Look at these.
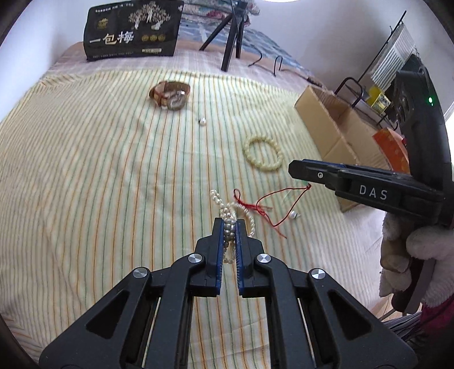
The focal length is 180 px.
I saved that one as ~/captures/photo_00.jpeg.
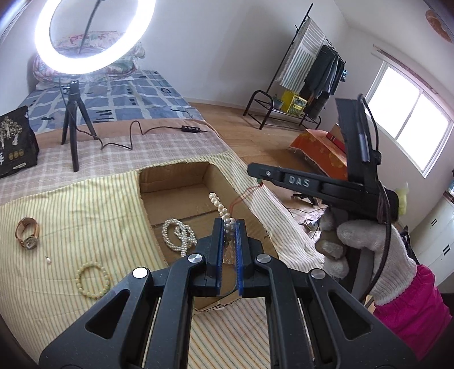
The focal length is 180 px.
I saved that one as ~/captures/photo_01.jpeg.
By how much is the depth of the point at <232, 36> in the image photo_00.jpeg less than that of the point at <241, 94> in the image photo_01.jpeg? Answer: 1.685 m
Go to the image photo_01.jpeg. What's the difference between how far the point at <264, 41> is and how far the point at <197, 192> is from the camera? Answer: 1.112 m
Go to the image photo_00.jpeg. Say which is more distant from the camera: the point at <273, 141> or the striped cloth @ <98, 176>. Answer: The point at <273, 141>
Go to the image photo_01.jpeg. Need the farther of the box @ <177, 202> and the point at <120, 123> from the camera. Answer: The point at <120, 123>
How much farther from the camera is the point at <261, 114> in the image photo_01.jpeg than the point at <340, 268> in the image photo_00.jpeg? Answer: 2.047 m
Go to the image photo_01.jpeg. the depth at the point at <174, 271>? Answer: 0.064 m
